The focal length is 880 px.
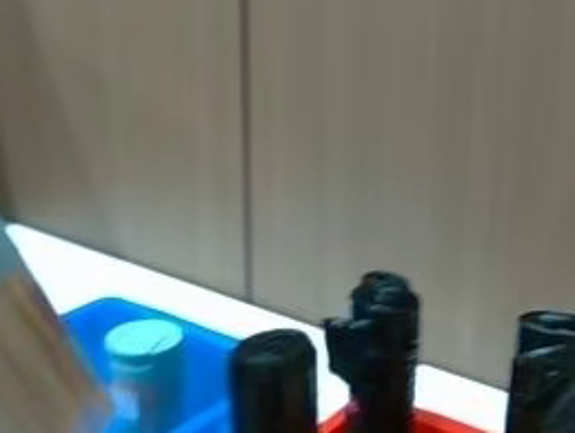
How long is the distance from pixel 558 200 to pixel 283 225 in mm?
257

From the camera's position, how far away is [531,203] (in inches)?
24.28

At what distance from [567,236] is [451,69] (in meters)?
0.15

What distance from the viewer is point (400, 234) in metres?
0.70

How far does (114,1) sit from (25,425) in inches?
24.01

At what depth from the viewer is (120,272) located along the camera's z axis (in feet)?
2.92

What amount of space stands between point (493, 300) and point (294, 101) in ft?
0.76

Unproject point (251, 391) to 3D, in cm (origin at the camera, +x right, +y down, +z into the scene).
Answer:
(-1.5, 7.8, 39.5)

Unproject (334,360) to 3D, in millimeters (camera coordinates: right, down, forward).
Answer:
(27, 79, 483)

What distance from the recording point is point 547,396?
0.41 m

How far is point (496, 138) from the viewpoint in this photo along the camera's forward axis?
62.1 cm

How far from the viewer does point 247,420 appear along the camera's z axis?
399mm

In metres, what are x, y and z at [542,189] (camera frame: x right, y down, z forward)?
(0.183, -0.019, 0.609)

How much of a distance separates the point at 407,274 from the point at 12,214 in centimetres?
50.0

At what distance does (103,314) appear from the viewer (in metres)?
0.66

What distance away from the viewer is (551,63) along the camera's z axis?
579 mm

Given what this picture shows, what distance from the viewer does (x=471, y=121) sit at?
629mm

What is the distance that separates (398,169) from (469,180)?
0.06 metres
